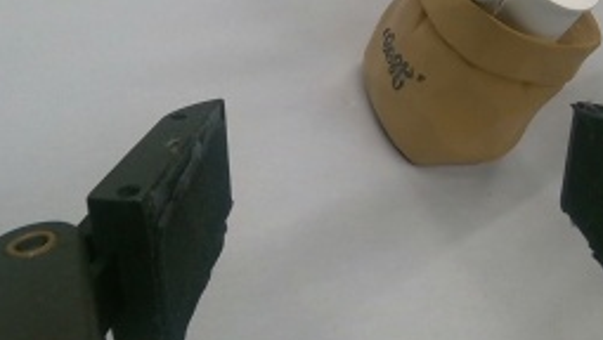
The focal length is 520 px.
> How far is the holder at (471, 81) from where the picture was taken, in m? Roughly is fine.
Depth: 0.18 m.
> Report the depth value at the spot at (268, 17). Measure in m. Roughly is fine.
Somewhere near 0.26 m.
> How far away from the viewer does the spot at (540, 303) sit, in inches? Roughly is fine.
8 in, roughly.
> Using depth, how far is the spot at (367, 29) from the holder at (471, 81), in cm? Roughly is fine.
The distance is about 11 cm.
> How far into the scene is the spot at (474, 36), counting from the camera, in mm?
Close to 173 mm.
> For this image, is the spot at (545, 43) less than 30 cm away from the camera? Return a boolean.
True
